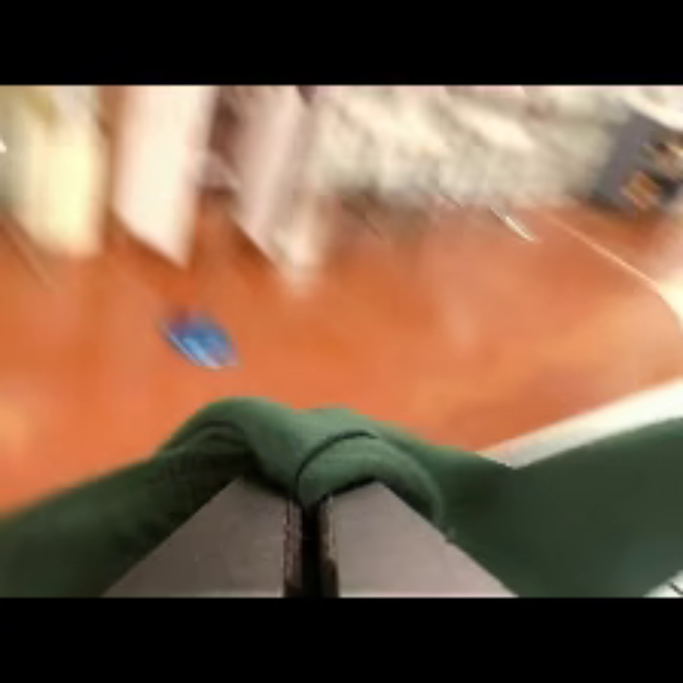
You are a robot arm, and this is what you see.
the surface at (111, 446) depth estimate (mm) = 965
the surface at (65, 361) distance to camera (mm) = 1088
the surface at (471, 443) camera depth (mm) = 1222
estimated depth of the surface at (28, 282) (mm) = 1239
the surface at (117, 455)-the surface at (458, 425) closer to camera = surface at (117, 455)
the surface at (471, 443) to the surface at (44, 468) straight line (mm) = 673
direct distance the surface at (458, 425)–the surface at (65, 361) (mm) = 649
